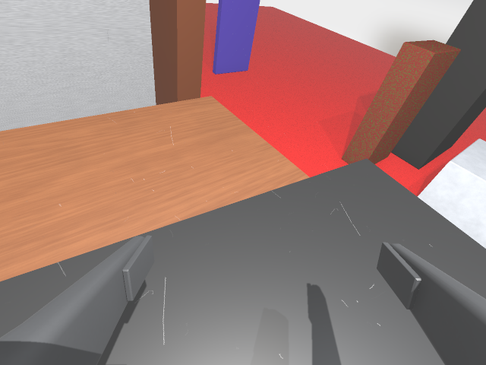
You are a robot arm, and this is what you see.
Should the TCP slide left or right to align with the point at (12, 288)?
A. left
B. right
A
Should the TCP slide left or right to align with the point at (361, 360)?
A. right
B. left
A
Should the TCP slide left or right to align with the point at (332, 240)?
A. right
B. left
A
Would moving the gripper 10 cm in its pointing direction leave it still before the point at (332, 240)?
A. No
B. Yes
A
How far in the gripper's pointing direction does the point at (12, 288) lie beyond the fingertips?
1.3 cm
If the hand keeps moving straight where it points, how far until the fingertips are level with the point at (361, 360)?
0.5 cm
